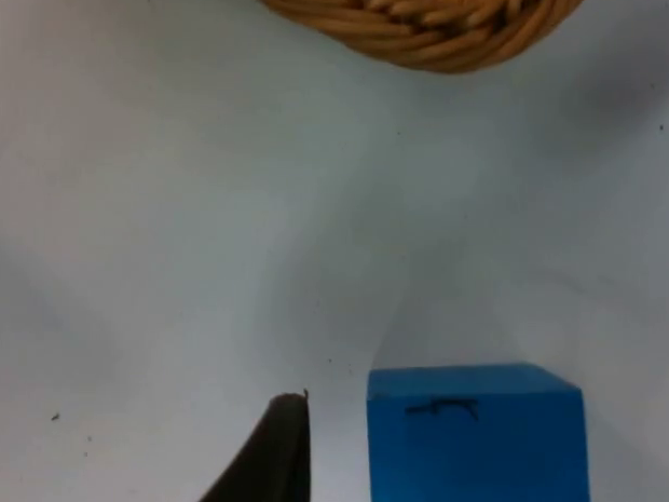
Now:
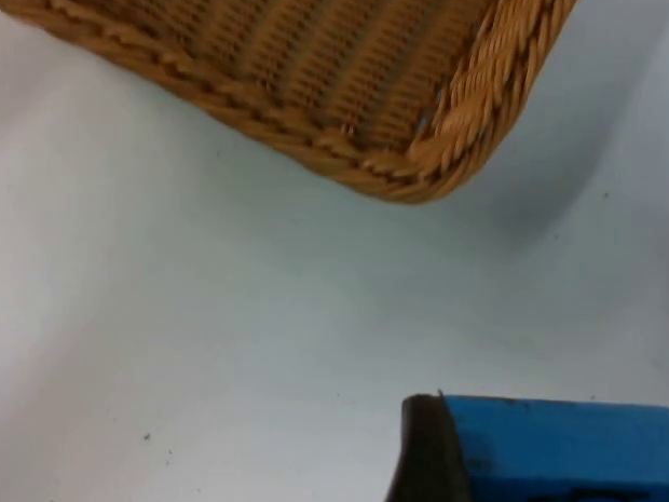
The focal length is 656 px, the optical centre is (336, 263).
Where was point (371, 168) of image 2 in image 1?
[385, 9]
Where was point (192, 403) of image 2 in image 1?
[121, 369]
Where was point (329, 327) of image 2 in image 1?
[316, 264]
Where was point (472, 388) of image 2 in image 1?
[522, 353]
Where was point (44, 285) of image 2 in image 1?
out of view
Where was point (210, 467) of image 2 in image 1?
[149, 459]
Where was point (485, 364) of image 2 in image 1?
[542, 319]
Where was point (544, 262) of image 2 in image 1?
[639, 169]
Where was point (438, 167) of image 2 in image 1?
[503, 8]
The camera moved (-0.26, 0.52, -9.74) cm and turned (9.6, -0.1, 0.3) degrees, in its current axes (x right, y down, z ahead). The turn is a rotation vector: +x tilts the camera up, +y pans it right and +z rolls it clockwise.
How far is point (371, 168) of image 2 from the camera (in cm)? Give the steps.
Match in image 1: (385, 9)
Lens distortion: small
Without the rotation = (385, 9) rotated by (-9.6, 0.1, -0.3) degrees = (383, 128)
Disparity in y = 128 - 168 = -40 px
Pixels from centre = 128 - 263 = -135 px
Depth = (focal length × move down - pixels from centre × move ahead) / disparity = (656 × 0.52 - (-135) × (-9.74)) / (-40) = (341.12 - 1314.9) / (-40) = -973.78 / (-40) = 24.3 cm
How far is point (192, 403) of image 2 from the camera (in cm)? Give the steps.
Match in image 1: (121, 369)
Lens distortion: small
Without the rotation = (121, 369) rotated by (-9.6, 0.1, -0.3) degrees = (114, 487)
Disparity in y = 487 - 403 = 84 px
Pixels from centre = 487 - 263 = 224 px
Depth = (focal length × move down - pixels from centre × move ahead) / disparity = (656 × 0.52 - 224 × (-9.74)) / 84 = (341.12 - (-2181.76)) / 84 = 2522.88 / 84 = 30.0 cm
